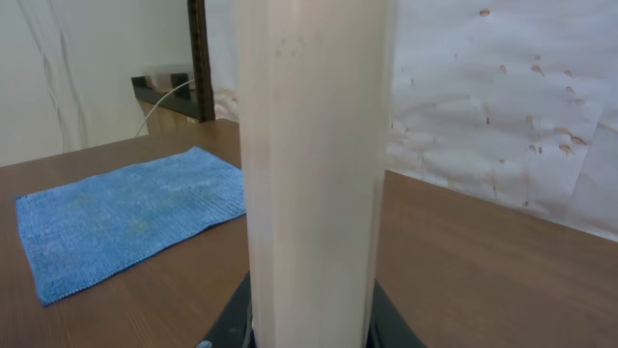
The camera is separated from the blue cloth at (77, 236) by 16 inches.
